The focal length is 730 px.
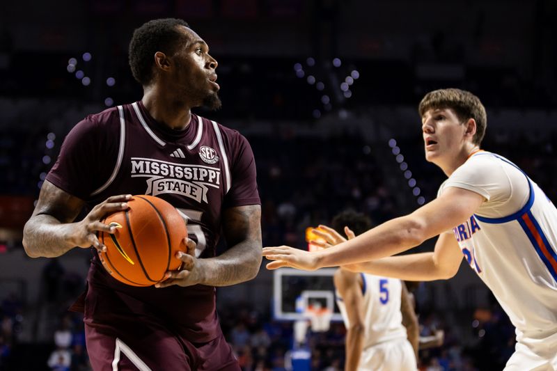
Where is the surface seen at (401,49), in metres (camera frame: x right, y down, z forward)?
(4.23, -4.70, 25.00)

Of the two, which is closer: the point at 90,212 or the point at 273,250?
the point at 90,212

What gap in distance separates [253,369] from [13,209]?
766 cm

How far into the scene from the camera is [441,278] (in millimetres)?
4223

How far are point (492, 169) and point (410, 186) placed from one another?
16.1m

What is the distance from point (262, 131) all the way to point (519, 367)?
18.2 m

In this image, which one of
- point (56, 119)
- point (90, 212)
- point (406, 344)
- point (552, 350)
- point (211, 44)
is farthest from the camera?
point (211, 44)

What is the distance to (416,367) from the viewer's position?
20.6ft

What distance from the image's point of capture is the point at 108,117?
3.18 m

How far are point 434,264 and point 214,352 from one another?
61.7 inches

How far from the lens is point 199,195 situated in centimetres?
317

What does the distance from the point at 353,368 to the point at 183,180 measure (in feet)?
10.5

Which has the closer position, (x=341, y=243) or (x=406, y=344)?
(x=341, y=243)

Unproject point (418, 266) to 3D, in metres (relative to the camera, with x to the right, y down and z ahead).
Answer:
(0.80, 0.46, 4.12)

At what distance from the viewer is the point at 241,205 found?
335cm

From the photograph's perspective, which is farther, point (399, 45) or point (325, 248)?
point (399, 45)

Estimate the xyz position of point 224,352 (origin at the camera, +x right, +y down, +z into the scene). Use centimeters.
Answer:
(-23, 72, 314)

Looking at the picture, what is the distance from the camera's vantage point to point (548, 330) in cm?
332

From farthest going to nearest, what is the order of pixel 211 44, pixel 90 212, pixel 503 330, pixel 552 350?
pixel 211 44, pixel 503 330, pixel 552 350, pixel 90 212

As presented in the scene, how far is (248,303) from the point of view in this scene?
15102 millimetres

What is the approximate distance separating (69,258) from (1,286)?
1562mm

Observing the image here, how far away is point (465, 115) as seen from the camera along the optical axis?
146 inches

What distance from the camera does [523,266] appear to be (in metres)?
3.37
